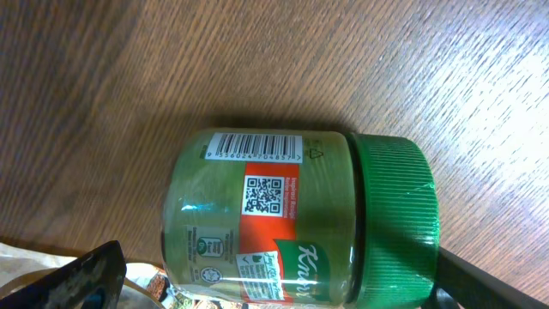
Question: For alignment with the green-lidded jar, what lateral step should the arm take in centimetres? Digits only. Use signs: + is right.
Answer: +1.0

